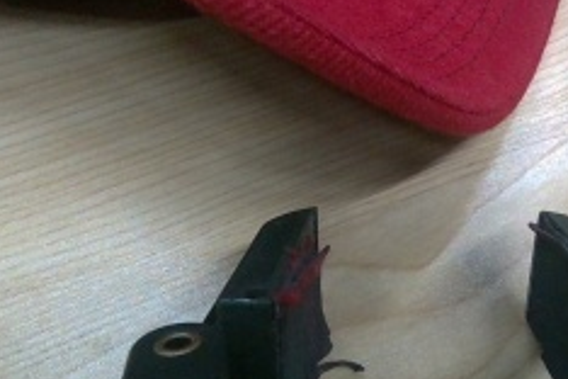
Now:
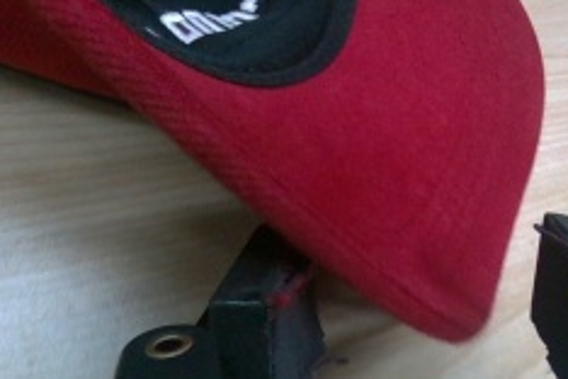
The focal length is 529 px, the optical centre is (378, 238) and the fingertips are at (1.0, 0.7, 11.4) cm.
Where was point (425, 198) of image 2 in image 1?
[413, 21]
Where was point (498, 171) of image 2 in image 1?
[513, 5]
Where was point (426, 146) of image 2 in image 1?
out of view
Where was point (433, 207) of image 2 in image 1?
[425, 29]
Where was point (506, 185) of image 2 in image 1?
[520, 32]
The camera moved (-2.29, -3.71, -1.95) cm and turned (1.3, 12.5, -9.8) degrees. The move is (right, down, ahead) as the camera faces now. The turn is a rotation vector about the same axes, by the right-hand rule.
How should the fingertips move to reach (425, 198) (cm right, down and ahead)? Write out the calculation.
Match in image 1: (413, 21)
Lens distortion: small
With the camera's turn undone = (413, 21) rotated by (-1.3, -12.5, 9.8) degrees = (333, 34)
Shift in y = 34 − 198 = -164 px
Pixels from centre = 34 − 238 = -204 px
Depth = (focal length × move down − pixels from centre × move ahead) / shift = (529 × (-3.71) − (-204) × (-1.95)) / (-164) = (-1962.59 − 397.8) / (-164) = -2360.39 / (-164) = 14.4 cm
Right of the camera = (x − centre x) × depth / focal length = (425 − 378) × 14.4 / 529 = 1.3 cm
Down from the camera = (y − centre y) × depth / focal length = (198 − 238) × 14.4 / 529 = -1.1 cm
From the fingertips = (right, down, depth) − fingertips = (1.3, -1.1, 14.4) − (1.0, 0.7, 11.4) = (0.3, -1.8, 3.0) cm
Is that point where the fingertips would close? no
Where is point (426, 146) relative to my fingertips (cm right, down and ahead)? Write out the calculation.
Match in image 1: out of view, so can't triangulate
Depth by eye ≈ 14.8 cm
Right of the camera = (x − centre x) × depth / focal length = (426 − 378) × 14.8 / 529 = 1.3 cm
Down from the camera = (y − centre y) × depth / focal length = (146 − 238) × 14.8 / 529 = -2.6 cm
From the fingertips = (right, down, depth) − fingertips = (1.3, -2.6, 14.8) − (1.0, 0.7, 11.4) = (0.3, -3.3, 3.4) cm
Is that point where the fingertips would close? no
